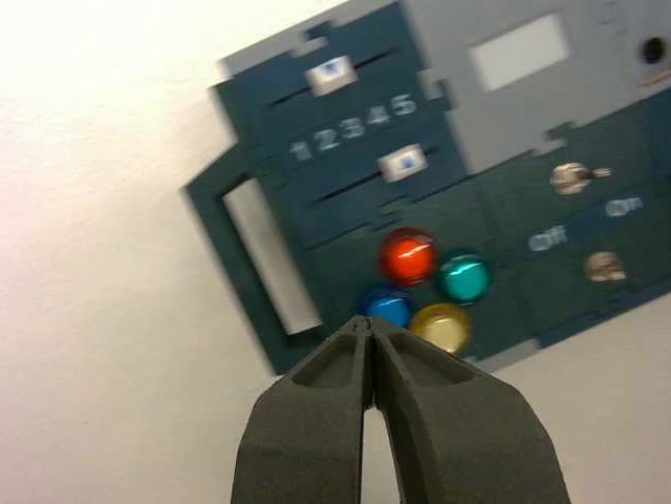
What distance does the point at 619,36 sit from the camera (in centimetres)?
24.1

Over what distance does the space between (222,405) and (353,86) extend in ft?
0.845

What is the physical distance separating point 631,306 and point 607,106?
0.377ft

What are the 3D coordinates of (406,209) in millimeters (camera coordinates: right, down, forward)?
(39, -23, 249)

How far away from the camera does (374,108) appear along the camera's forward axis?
0.794 feet

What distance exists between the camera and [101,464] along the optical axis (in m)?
0.360

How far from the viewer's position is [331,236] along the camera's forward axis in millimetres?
250

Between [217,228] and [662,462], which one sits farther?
[662,462]

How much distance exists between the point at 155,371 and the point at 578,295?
0.301 meters

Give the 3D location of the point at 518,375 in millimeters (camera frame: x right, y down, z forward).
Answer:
(145, 98, 357)

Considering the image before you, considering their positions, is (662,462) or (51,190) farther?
(662,462)

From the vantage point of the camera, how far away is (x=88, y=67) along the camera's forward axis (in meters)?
0.321

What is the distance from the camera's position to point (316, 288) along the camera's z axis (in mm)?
254

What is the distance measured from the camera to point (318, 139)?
9.59 inches

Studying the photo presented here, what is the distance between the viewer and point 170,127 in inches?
12.89

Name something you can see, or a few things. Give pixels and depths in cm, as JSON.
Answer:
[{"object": "blue button", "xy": [386, 303], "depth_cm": 24.7}]

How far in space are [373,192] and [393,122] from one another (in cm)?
3.9
